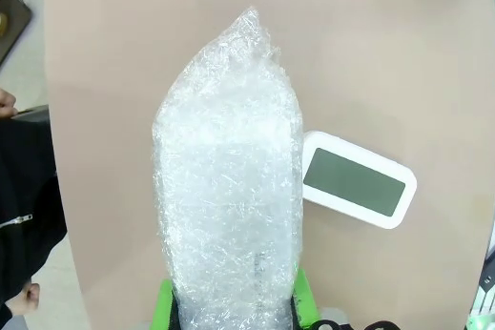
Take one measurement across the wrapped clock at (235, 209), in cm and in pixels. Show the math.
Real span ≈ 5.2 cm
Opposite edges: (158, 211), (302, 208)
Span in the image = √((302 - 158)² + (211 - 208)²) = 144 px
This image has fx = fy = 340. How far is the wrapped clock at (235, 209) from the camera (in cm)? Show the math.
Distance = focal length × real span / span in the image = 340 × 5.2 / 144 = 12.3 cm
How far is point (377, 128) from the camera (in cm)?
32.6
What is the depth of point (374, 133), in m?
0.328
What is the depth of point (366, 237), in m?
0.362
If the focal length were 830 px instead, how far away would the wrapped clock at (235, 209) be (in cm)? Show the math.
Distance = focal length × real span / span in the image = 830 × 5.2 / 144 = 30.0 cm
